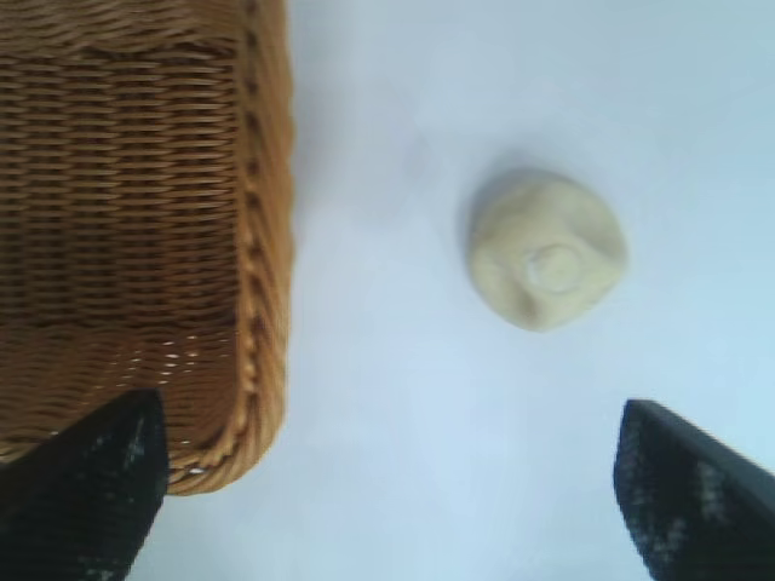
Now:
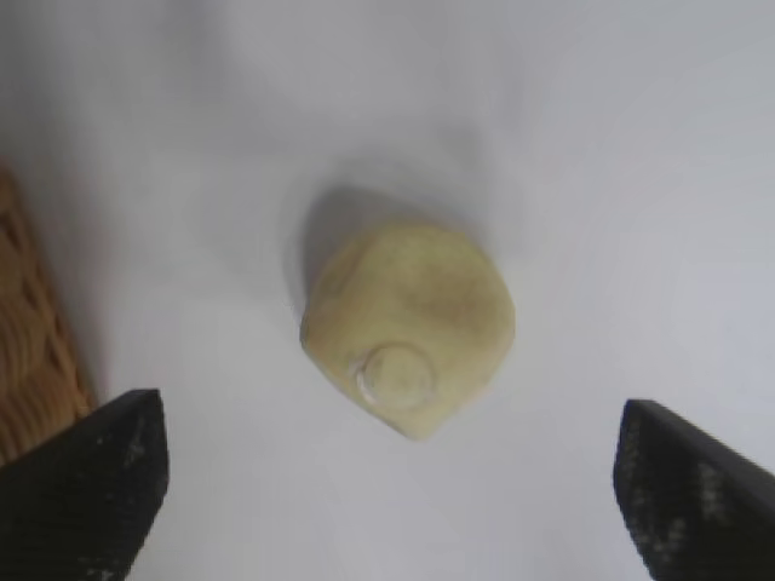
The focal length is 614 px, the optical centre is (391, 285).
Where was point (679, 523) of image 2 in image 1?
on the gripper
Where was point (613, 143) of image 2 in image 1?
[710, 143]
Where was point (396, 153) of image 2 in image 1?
[558, 120]
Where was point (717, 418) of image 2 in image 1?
[744, 356]
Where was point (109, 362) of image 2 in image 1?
[301, 234]
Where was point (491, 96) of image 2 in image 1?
[633, 94]
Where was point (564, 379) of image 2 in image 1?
[641, 308]
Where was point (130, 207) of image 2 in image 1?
[355, 121]
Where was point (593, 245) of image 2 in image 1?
[682, 212]
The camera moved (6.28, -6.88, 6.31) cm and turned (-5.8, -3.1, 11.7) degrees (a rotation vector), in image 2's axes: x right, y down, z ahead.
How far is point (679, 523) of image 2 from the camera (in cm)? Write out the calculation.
Same point in image 1: it moves with the camera, so can't triangulate
Depth ~ 9.9 cm
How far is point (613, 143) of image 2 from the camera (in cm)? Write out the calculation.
Same point in image 1: (710, 143)
Lens distortion: small
Corrected for the turn = (710, 143) rotated by (5.8, 3.1, -11.7) degrees = (721, 0)
Parallax in y = 0 - 143 = -143 px
Pixels from centre = 0 - 285 = -285 px
Depth = (focal length * move down - pixels from centre * move ahead) / parallax = (614 * (-6.88) - (-285) * 6.31) / (-143) = (-4224.32 - (-1798.35)) / (-143) = -2425.97 / (-143) = 17.0 cm
